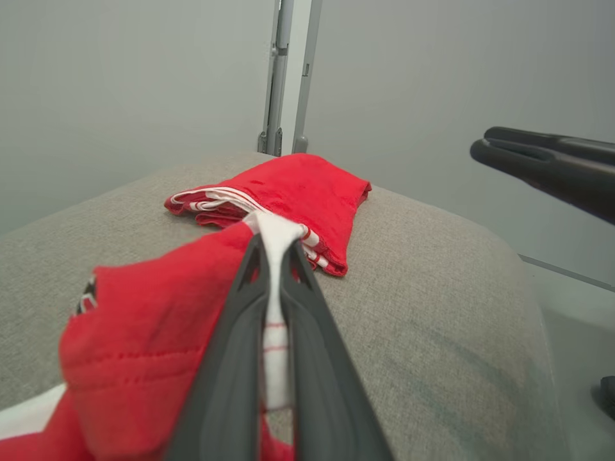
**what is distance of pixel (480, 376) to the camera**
22.9 cm

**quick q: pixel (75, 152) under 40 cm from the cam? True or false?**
false

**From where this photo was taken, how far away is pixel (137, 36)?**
55.4 cm

